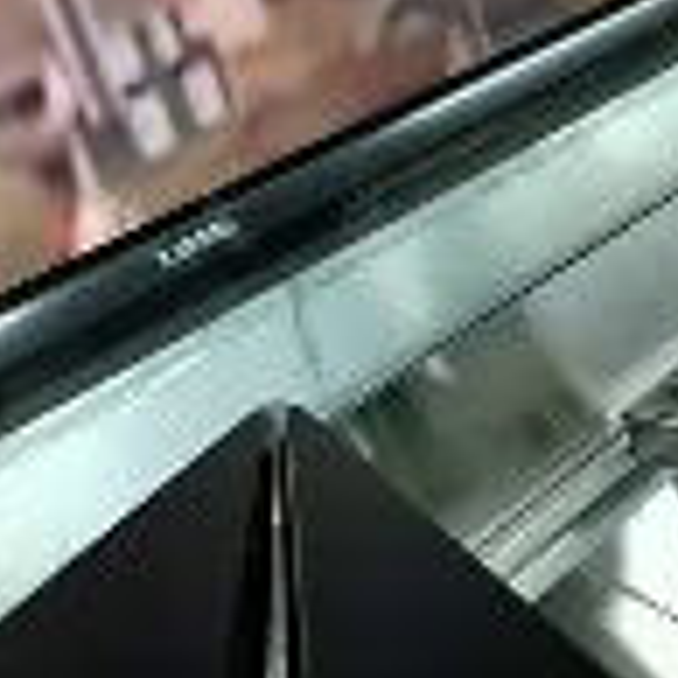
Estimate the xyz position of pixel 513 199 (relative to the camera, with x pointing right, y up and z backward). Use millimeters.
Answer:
(54, 44, -523)

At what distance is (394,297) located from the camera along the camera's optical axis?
484mm

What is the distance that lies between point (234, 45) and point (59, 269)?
8.8 cm

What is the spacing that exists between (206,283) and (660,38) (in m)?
0.234

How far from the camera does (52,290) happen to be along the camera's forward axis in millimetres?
398

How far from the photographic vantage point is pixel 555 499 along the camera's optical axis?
51.5cm

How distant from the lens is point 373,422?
477 mm

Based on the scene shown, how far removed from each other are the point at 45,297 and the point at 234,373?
0.210ft

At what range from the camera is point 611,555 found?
53.3cm

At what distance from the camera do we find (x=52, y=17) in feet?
1.331

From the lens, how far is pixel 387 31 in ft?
1.617

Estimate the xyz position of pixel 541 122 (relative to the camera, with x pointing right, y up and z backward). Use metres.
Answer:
(0.065, 0.070, -0.542)

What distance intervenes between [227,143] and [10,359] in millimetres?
90

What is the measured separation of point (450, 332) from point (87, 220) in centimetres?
13.3

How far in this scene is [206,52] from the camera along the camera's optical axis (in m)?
0.439

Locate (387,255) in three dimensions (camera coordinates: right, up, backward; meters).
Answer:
(0.014, 0.024, -0.484)

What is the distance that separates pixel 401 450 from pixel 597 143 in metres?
0.137

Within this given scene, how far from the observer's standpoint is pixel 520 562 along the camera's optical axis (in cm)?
50.0
